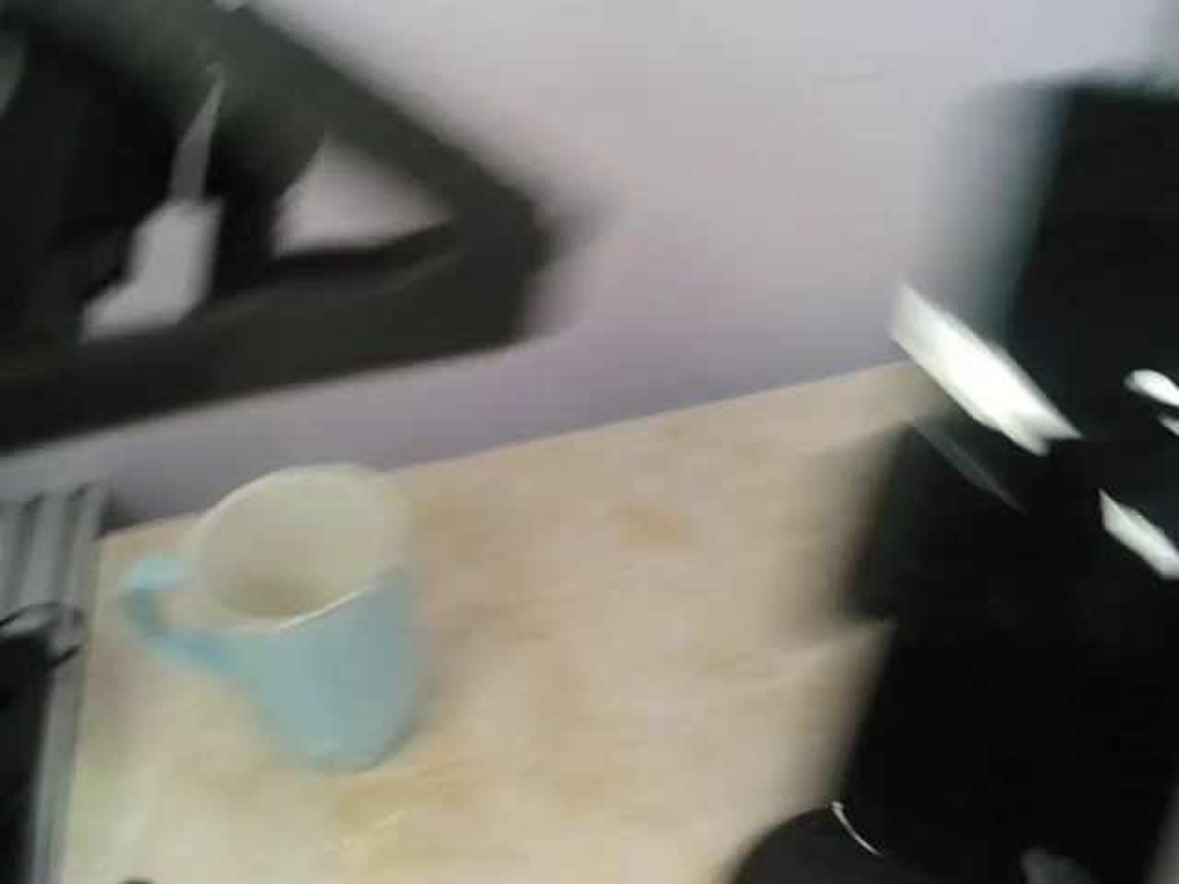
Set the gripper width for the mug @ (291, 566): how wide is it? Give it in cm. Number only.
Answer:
10.8
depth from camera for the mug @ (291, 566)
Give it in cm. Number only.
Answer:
37.8
